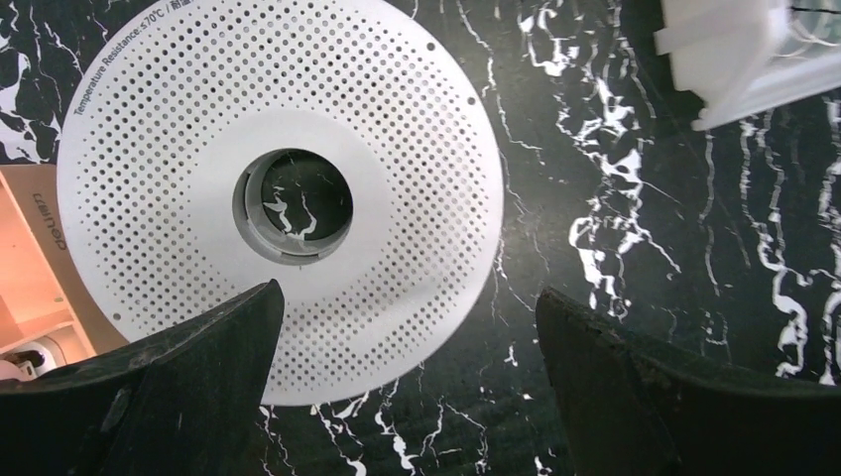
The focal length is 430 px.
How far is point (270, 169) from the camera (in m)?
0.25
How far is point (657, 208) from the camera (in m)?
0.29
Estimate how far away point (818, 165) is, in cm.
30.0
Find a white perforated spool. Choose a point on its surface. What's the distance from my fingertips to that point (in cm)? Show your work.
Where the fingertips would meet: at (405, 293), depth ≈ 14.9 cm
White perforated spool: at (397, 149), depth ≈ 19.6 cm
Ahead = object depth - fingertip depth = 19.6 - 14.9 = 4.7 cm
Right of the fingertips ≈ -0.5 cm
Down from the fingertips ≈ -6.0 cm
Total distance = √(ahead² + right² + down²) = √(4.7² + (-0.5)² + (-6.0)²) = 7.6 cm
